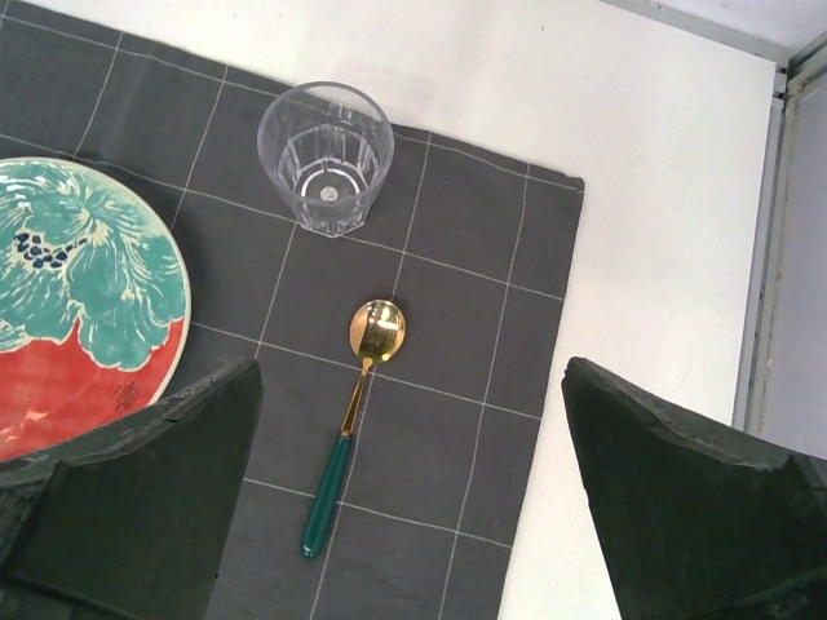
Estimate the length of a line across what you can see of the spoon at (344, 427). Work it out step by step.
Real span ~ 18.6 cm
Edge pixels: (302, 555), (387, 301)
Apparent span = sqrt((387 - 302)**2 + (555 - 301)**2) = 268 px
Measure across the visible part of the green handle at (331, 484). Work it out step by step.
Real span ~ 8.5 cm
Edge pixels: (307, 557), (348, 435)
Apparent span = sqrt((348 - 307)**2 + (557 - 435)**2) = 129 px
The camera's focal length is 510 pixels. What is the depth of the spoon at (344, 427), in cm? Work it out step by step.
Depth = focal length * real span / apparent span = 510 * 18.6 / 268 = 35.4 cm
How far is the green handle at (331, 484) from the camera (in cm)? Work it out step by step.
Depth = focal length * real span / apparent span = 510 * 8.5 / 129 = 33.6 cm
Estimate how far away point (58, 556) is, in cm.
6.4
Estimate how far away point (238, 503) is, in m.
0.35
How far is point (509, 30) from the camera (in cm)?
45.4
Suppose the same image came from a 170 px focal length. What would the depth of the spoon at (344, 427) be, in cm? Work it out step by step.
Depth = focal length * real span / apparent span = 170 * 18.6 / 268 = 11.8 cm
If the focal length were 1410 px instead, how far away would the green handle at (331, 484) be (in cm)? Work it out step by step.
Depth = focal length * real span / apparent span = 1410 * 8.5 / 129 = 92.9 cm
